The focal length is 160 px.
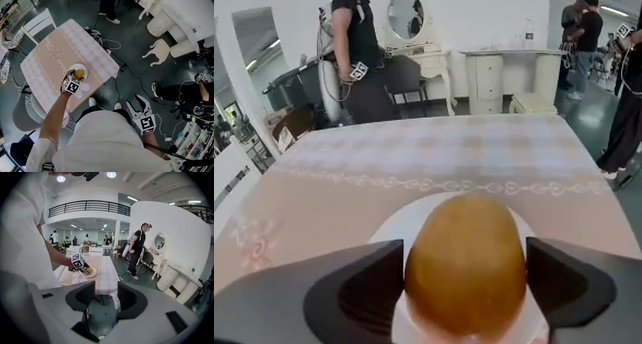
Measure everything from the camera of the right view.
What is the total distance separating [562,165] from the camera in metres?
0.150

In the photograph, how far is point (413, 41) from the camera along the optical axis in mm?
1691

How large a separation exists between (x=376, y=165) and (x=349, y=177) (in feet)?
0.145

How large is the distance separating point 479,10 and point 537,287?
7.449 ft

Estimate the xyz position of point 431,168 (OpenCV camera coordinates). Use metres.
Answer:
(0.004, -0.004, 0.209)

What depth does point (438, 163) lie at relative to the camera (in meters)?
0.213

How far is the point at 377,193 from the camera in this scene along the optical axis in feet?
0.665

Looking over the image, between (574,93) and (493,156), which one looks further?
(574,93)

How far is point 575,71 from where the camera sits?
146.4 cm

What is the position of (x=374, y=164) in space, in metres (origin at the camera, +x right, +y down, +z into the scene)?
(-0.081, -0.011, 0.251)

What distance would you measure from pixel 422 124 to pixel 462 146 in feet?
0.372

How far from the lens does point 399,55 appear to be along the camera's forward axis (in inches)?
56.49

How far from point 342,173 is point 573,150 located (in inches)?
13.29

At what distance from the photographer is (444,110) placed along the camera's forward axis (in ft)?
6.807

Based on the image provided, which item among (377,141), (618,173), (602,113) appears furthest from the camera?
(602,113)

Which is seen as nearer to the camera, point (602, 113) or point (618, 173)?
point (618, 173)

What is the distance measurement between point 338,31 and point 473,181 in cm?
108.2

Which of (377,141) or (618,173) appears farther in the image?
(618,173)

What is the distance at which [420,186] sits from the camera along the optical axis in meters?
0.192

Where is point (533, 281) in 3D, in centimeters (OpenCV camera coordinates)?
(5.0, 5.8, 6.4)

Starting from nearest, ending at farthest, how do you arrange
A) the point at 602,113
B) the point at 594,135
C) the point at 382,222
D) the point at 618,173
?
1. the point at 382,222
2. the point at 618,173
3. the point at 594,135
4. the point at 602,113

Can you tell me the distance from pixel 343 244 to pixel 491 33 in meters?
2.237

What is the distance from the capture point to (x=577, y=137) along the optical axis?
0.568ft
